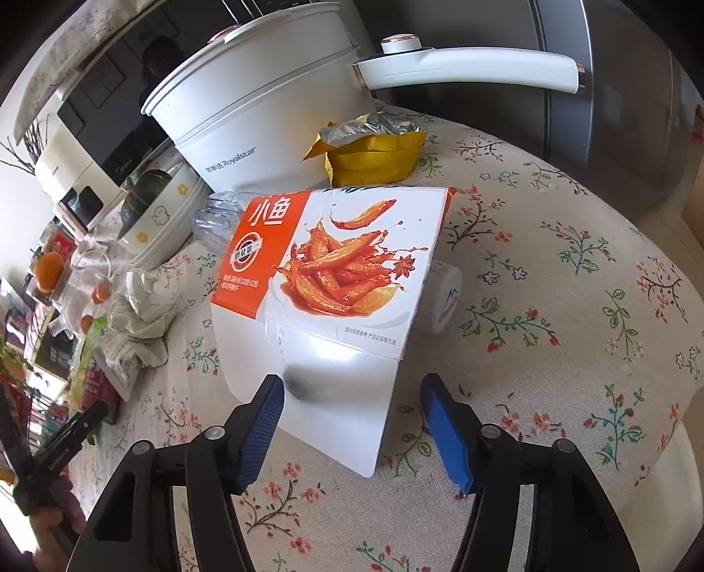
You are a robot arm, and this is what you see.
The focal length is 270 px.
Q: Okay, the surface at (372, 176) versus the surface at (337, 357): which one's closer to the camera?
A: The surface at (337, 357).
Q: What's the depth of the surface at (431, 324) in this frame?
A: 4.3 in.
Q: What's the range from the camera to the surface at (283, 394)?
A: 4.3 in.
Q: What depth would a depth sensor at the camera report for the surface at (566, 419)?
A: 3.4 in.
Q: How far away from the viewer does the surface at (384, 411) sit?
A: 3.5 in.
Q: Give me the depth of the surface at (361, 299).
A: 3.8 in.
